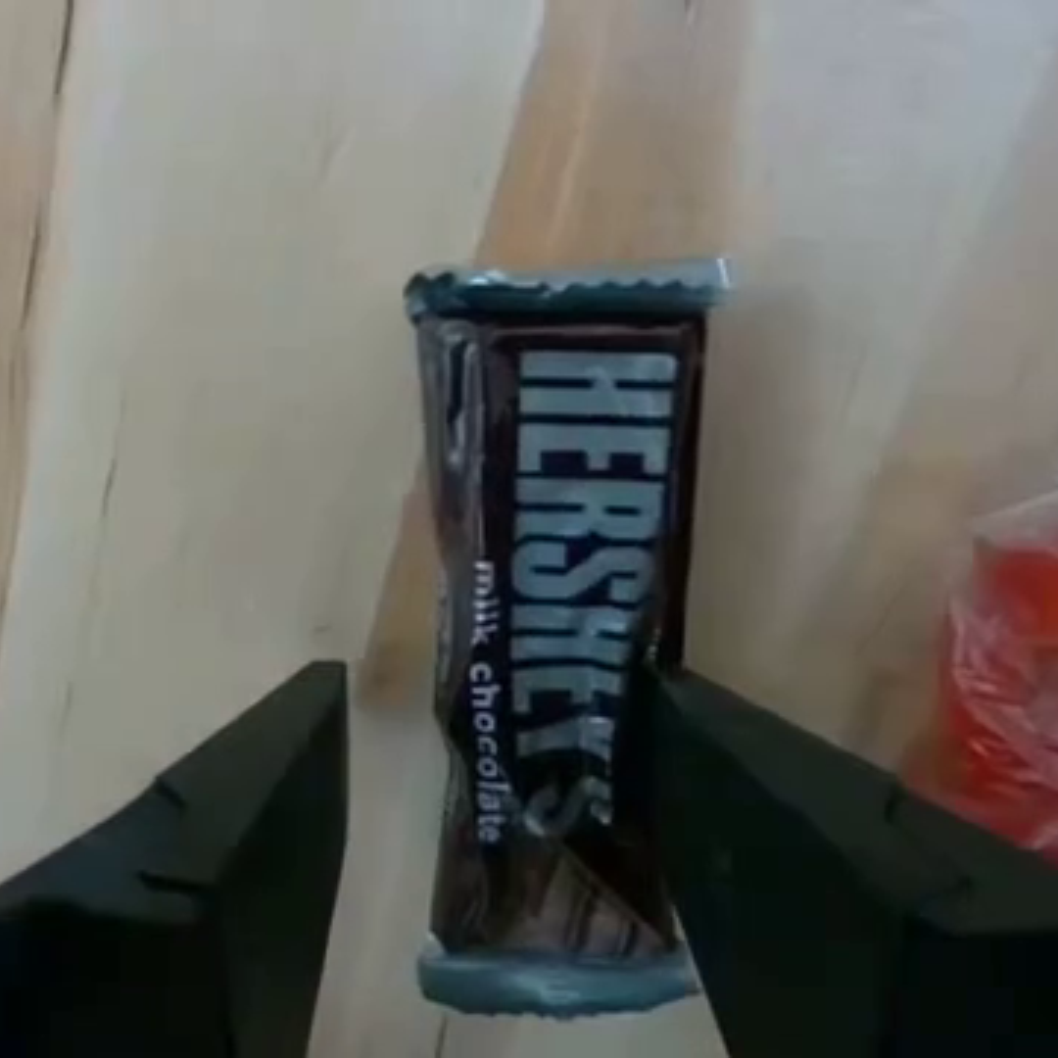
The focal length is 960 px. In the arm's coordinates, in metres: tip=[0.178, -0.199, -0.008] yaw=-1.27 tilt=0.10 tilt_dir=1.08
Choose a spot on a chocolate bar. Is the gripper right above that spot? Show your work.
Chocolate bar: at (559, 636)
Where the gripper would land: (499, 703)
Gap right in the image ~ 0.006 m
Gap up in the image ~ 0.013 m
Image right, in the arm's axes = (cos(yaw), sin(yaw)) = (cos(-1.27), sin(-1.27)) = (0.296, -0.955)
Image up, in the arm's axes = (-sin(yaw), cos(yaw)) = (0.955, 0.296)
Move = gap right * image right + gap up * image up = 0.006 * (0.296, -0.955) + 0.013 * (0.955, 0.296) = (0.014, -0.002) m
Target = tip + move = (0.178, -0.199) + (0.014, -0.002) = (0.192, -0.201) m
Distance to move = sqrt(0.014**2 + (-0.002)**2) = 0.014 m
Lined up (within 0.02 m)? 0.014 < 0.02, so yes
